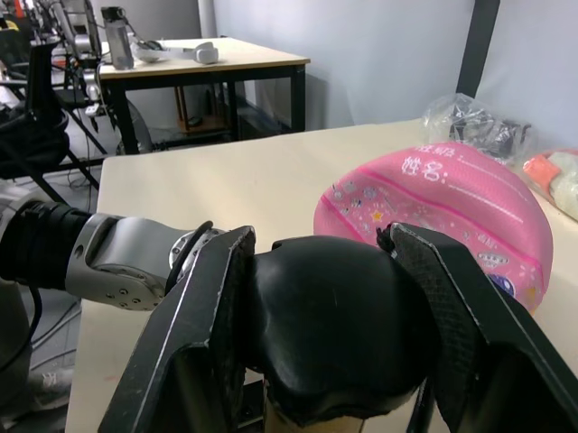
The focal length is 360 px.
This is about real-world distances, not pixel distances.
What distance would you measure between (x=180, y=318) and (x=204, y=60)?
53.32 inches

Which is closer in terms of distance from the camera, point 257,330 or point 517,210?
point 257,330

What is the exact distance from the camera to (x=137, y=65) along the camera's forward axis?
1239 millimetres

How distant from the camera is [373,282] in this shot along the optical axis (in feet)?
0.244

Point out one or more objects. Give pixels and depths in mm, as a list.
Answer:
- black handle (334,316): 67 mm

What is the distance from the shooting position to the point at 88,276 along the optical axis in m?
0.230

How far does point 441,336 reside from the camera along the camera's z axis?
6.9cm

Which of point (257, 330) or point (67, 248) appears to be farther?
point (67, 248)

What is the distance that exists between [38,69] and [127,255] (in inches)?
58.47

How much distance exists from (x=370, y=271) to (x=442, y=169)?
0.646ft

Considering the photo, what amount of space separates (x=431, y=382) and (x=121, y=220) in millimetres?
233

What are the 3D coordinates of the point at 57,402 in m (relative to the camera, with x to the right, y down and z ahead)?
(-0.591, 0.480, 0.894)

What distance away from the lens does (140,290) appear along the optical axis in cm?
23.4

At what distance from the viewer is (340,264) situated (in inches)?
3.07

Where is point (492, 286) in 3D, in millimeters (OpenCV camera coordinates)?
(37, 13, 64)

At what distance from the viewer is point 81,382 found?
0.265 meters

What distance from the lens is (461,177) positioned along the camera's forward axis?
24.0 centimetres

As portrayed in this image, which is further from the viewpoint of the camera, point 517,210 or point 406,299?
point 517,210
